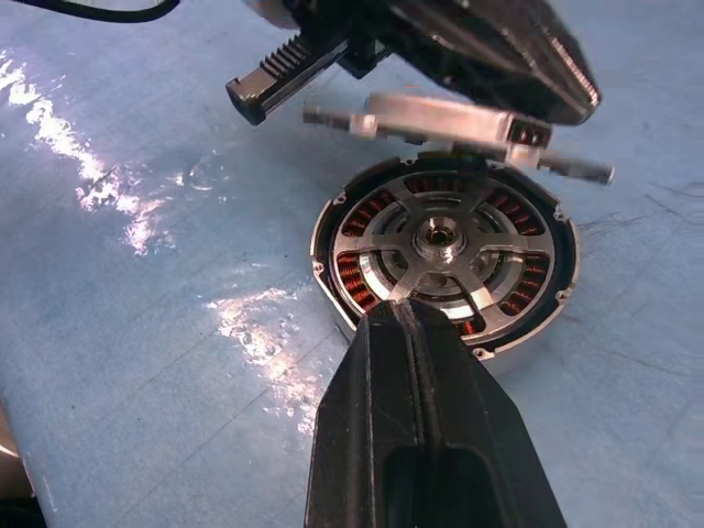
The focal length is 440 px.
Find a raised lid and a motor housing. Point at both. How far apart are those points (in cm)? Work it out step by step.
Raised lid: at (440, 120), depth ≈ 12.0 cm
Motor housing: at (331, 276), depth ≈ 16.2 cm
Difference in the image plane ≈ 5.5 cm
Depth difference = 16.2 − 12.0 = 4.2 cm
Straight-line distance = √(difference in the image plane² + depth difference²) = √(5.5² + 4.2²) = 6.9 cm
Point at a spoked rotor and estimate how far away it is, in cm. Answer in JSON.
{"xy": [446, 245], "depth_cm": 16.3}
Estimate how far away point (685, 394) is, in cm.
15.6
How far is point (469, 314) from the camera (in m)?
0.150
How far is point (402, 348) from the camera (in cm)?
7.6
